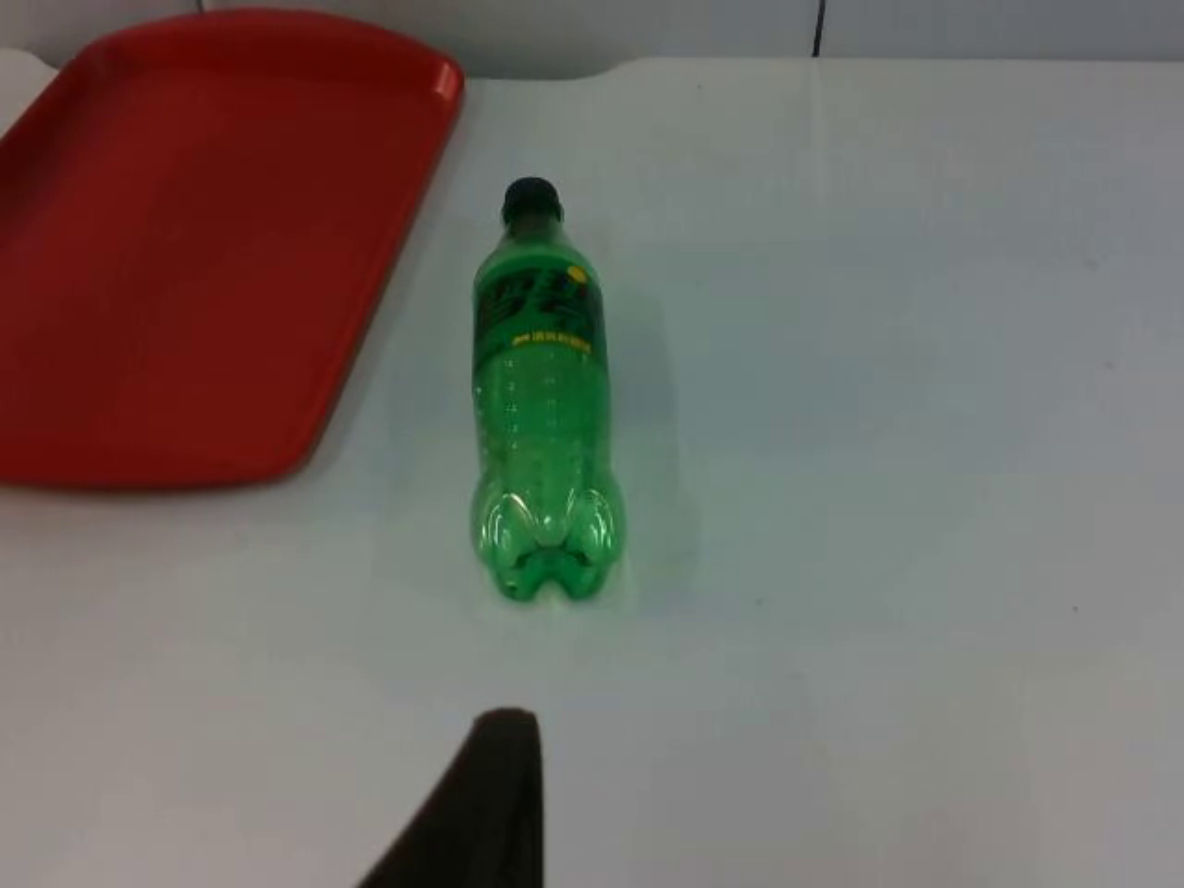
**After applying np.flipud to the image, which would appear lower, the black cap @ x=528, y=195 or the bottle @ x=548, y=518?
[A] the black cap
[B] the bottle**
[A]

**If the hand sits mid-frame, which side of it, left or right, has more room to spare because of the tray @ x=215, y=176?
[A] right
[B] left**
[A]

